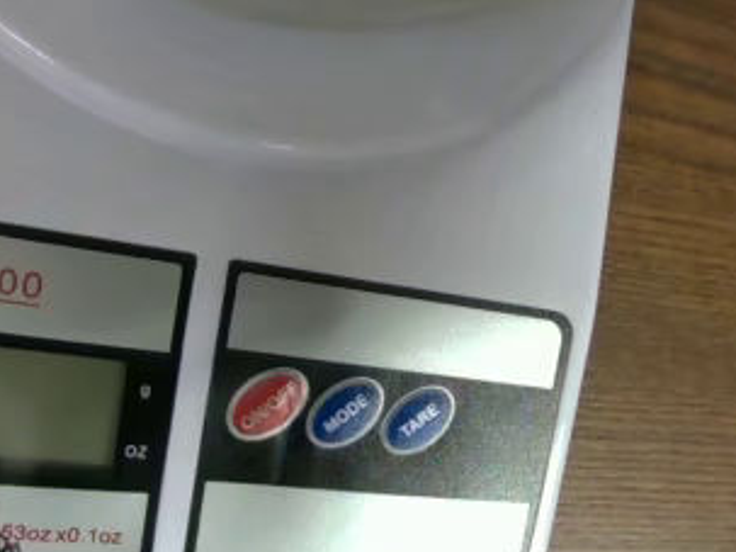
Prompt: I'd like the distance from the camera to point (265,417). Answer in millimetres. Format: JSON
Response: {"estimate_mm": 141}

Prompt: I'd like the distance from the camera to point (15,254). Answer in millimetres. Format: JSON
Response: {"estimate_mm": 127}

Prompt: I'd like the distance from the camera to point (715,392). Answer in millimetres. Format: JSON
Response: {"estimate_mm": 191}

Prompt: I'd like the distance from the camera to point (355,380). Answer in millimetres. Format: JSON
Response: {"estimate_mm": 145}

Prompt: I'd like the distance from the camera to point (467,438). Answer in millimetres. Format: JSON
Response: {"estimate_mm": 152}

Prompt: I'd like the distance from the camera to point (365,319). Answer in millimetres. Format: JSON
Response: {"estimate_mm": 144}

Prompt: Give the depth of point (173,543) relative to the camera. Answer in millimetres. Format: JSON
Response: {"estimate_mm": 138}

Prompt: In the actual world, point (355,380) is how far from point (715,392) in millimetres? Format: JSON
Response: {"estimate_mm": 101}

